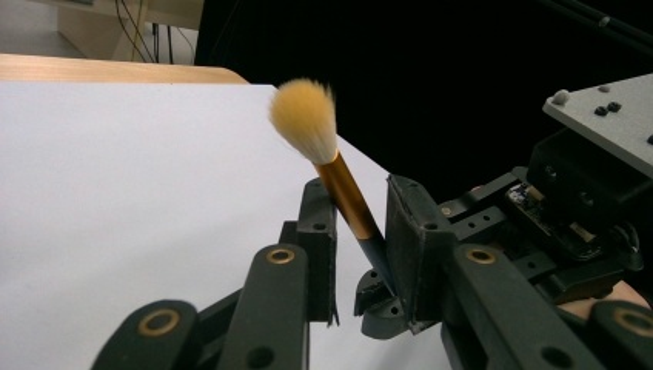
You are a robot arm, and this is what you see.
point column 379, row 178 distance to camera - 487 millimetres
point column 576, row 276 / point column 261, row 247 distance - 211 millimetres
point column 576, row 276 or point column 267, row 215 in front - point column 576, row 276
point column 261, row 247 camera range - 277 millimetres
measured distance point column 20, row 322 to point column 589, row 131 - 274 millimetres
larger camera distance point column 589, row 131 or point column 20, row 322 - point column 20, row 322
